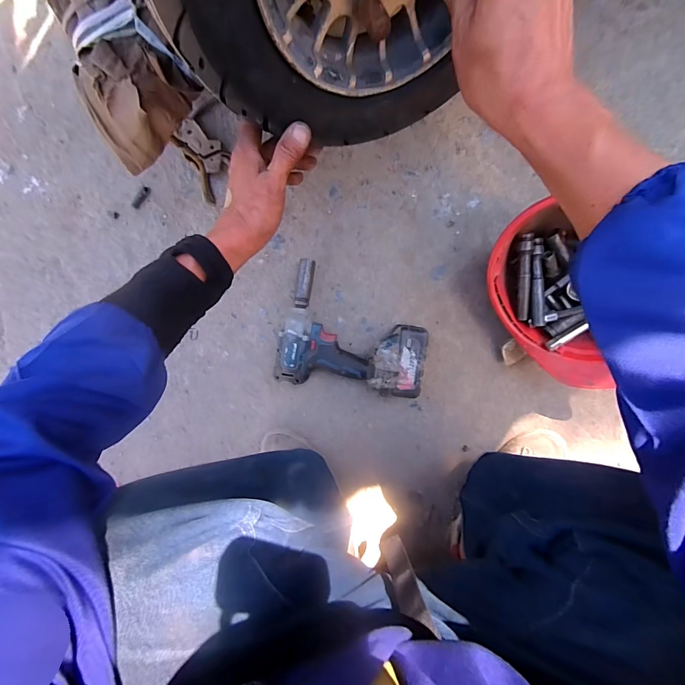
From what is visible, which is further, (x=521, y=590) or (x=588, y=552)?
(x=521, y=590)

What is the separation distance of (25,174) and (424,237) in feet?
2.37

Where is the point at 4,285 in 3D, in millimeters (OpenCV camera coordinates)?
(-628, -106, 643)

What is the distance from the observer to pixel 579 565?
253mm

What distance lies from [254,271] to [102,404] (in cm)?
39.3

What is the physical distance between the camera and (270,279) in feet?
2.01

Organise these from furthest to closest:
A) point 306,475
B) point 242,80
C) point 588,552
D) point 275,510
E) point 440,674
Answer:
1. point 306,475
2. point 275,510
3. point 242,80
4. point 588,552
5. point 440,674

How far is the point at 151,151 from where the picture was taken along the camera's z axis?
397mm

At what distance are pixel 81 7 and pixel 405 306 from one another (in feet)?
1.76

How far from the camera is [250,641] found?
10.42 inches

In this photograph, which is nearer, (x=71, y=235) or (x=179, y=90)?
(x=179, y=90)

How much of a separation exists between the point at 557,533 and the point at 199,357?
57.0cm

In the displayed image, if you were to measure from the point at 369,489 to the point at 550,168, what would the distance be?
1.855 ft

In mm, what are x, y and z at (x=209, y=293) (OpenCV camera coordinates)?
(-135, -49, 351)

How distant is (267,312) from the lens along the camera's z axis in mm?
616

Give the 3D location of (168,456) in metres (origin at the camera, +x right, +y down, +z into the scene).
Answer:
(-0.328, 0.215, 0.653)

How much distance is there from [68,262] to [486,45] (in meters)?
0.73

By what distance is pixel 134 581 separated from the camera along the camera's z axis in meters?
0.21

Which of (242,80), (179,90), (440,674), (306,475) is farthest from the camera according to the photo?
(306,475)

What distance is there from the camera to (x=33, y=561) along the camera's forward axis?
0.608 feet

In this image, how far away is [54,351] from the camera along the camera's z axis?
262 millimetres

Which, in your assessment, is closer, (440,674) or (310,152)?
(440,674)

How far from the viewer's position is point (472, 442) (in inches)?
23.86
